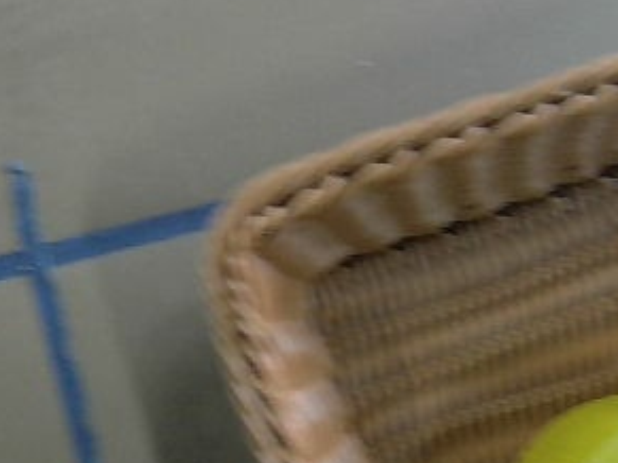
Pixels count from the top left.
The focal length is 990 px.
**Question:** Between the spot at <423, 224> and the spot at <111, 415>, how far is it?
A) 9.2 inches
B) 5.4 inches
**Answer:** B

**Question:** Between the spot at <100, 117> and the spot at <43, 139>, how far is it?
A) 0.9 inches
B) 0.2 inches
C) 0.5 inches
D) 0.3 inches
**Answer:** A

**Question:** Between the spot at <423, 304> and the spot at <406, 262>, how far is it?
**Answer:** 0.7 inches

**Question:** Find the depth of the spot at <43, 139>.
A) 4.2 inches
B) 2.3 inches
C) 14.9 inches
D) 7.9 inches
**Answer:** C

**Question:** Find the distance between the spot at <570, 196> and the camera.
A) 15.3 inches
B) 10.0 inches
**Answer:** A

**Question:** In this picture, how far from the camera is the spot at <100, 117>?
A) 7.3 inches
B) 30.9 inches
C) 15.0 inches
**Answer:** C

